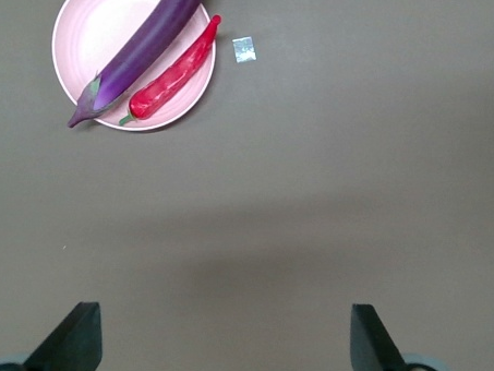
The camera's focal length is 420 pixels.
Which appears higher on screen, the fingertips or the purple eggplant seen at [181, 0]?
In the image, the purple eggplant seen at [181, 0] appears higher than the fingertips.
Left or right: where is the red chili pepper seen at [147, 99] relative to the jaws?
Hmm, left.
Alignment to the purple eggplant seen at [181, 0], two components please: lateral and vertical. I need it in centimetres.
Jog 7.2 centimetres left and 20.5 centimetres up.
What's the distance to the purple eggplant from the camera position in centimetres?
Roughly 47.3 centimetres from the viewpoint.
